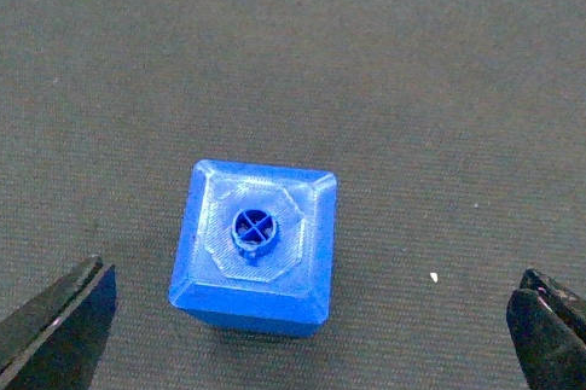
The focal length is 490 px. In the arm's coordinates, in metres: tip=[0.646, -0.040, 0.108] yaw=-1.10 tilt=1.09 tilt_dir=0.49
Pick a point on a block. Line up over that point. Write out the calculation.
Block: at (256, 248)
Going straight down, the gripper lands at: (313, 307)
Offset right in the picture ≈ -0.015 m
Offset up in the picture ≈ 0.014 m
Picture right, in the arm's axes = (cos(yaw), sin(yaw)) = (cos(-1.10), sin(-1.10)) = (0.454, -0.891)
Picture up, in the arm's axes = (-sin(yaw), cos(yaw)) = (0.891, 0.454)
Move = offset right · picture right + offset up · picture up = -0.015 · (0.454, -0.891) + 0.014 · (0.891, 0.454) = (0.006, 0.020) m
Target = tip + move = (0.646, -0.040) + (0.006, 0.020) = (0.652, -0.020) m
Distance to move = √(0.006² + 0.020²) = 0.021 m
Lined up already (within 0.02 m)? 0.021 ≥ 0.02, so no
